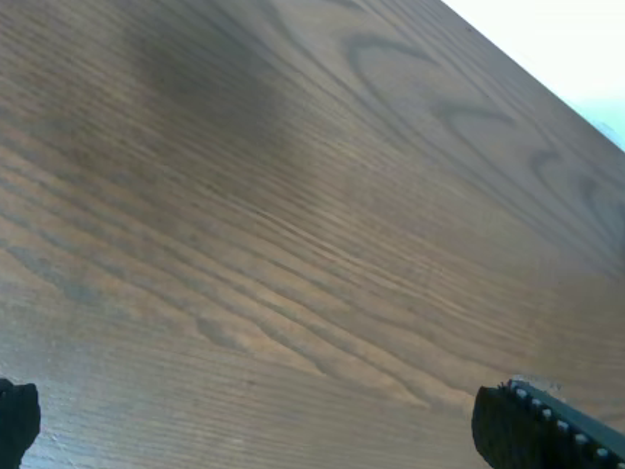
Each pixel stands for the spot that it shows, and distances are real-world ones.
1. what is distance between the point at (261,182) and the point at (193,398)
approx. 14.5 centimetres
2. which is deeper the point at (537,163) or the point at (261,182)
the point at (537,163)
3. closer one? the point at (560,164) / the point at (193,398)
the point at (193,398)
